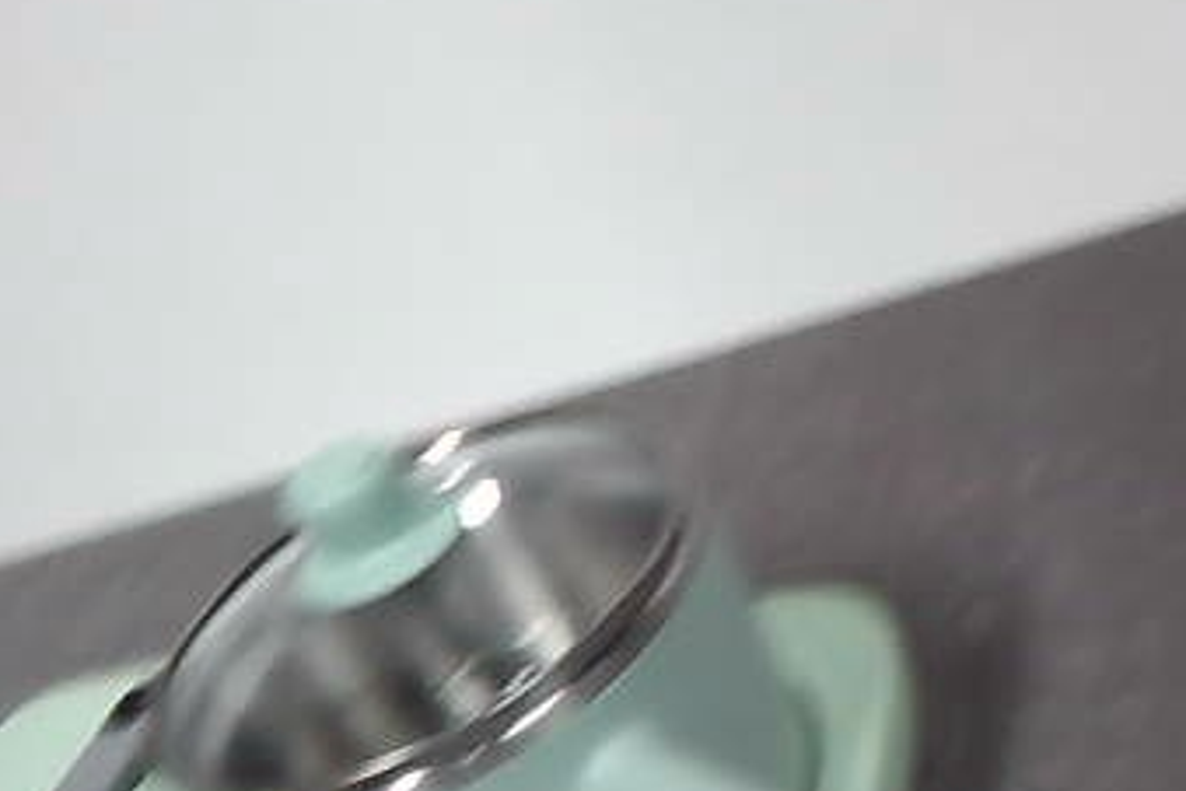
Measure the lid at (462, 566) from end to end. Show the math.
Real size ≈ 14.4 cm
Opposite edges: (172, 772), (632, 447)
Apparent size = √((632 - 172)² + (772 - 447)²) = 563 px
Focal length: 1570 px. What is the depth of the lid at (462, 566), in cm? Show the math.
Depth = focal length × real size / apparent size = 1570 × 14.4 / 563 = 40.2 cm
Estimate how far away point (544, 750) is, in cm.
35.2
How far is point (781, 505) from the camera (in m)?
0.66
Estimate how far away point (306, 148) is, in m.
0.79
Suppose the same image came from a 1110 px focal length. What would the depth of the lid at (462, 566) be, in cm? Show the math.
Depth = focal length × real size / apparent size = 1110 × 14.4 / 563 = 28.4 cm
